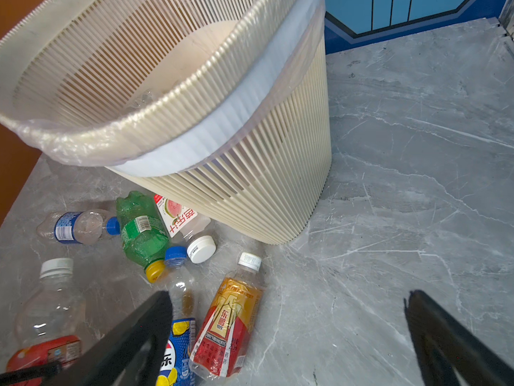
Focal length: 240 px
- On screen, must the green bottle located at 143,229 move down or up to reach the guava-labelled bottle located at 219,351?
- down
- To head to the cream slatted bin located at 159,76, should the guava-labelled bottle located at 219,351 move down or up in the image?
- up
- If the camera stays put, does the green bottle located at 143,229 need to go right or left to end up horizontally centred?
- right
